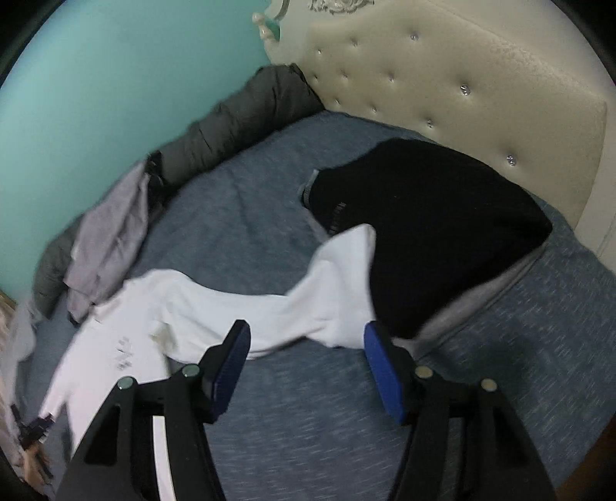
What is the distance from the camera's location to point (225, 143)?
744mm

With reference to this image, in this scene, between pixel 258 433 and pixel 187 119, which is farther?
pixel 187 119

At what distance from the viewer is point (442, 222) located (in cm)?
18.8

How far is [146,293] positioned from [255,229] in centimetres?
29.9

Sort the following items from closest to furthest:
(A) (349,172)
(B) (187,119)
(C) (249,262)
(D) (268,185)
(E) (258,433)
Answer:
(E) (258,433)
(A) (349,172)
(C) (249,262)
(D) (268,185)
(B) (187,119)

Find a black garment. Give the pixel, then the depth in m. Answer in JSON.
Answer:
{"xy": [423, 231], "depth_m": 0.196}

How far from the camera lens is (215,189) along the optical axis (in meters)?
0.674

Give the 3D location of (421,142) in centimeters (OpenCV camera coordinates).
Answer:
(15.8, -16.9, 27.2)

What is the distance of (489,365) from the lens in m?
0.164

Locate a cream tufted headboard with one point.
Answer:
[442,77]

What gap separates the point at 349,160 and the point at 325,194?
224 millimetres

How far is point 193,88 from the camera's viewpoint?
821 mm

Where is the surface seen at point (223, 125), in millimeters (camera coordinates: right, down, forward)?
(-304, -496, 714)

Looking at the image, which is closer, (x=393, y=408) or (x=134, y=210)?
(x=393, y=408)

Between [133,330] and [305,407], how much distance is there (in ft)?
1.358

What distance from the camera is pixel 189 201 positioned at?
696 mm

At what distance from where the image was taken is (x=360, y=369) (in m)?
0.227

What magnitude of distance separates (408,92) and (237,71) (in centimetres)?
95.0

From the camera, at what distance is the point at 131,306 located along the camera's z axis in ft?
1.473
